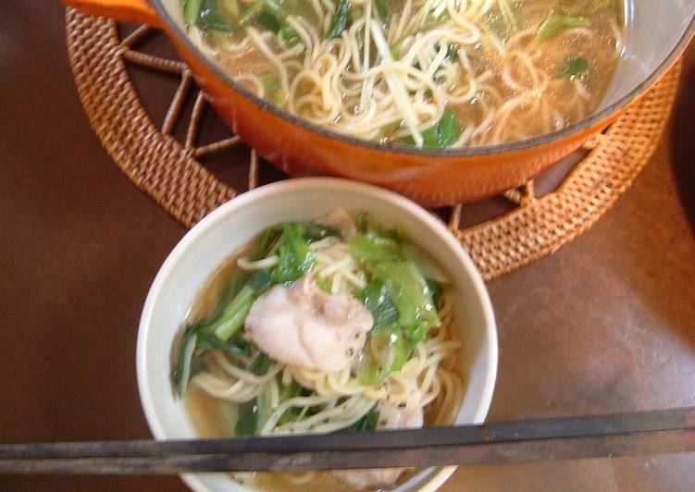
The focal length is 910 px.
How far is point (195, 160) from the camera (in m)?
0.481
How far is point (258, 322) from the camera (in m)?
0.423
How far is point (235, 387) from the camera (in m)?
0.433
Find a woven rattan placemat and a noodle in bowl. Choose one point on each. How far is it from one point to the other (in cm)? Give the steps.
Woven rattan placemat: at (205, 190), depth ≈ 47.6 cm
Noodle in bowl: at (295, 209), depth ≈ 44.5 cm
Gap in the image plane ≈ 5.0 cm
Depth gap = 47.6 - 44.5 = 3.1 cm
Total distance = √(gap in the image plane² + depth gap²) = √(5.0² + 3.1²) = 5.9 cm
